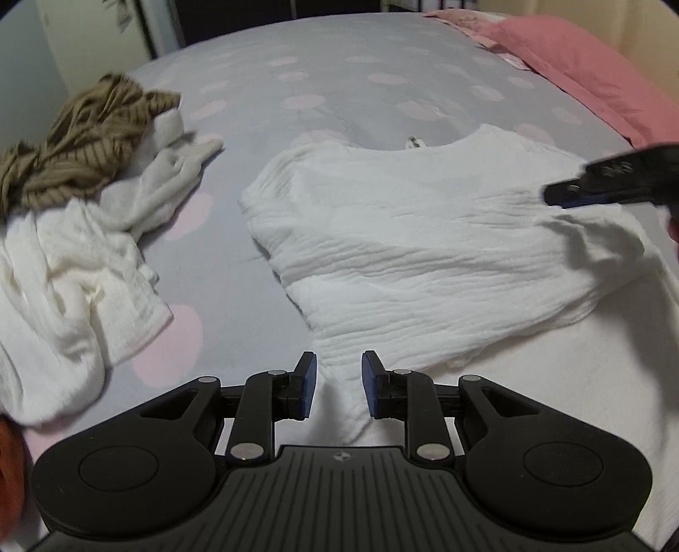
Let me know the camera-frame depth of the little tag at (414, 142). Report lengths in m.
Estimated at 0.354 m.

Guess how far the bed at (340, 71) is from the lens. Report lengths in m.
It's roughly 0.518 m from the lens.

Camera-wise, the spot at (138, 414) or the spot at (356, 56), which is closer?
The spot at (138, 414).

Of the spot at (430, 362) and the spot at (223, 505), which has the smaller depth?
The spot at (223, 505) is closer to the camera.

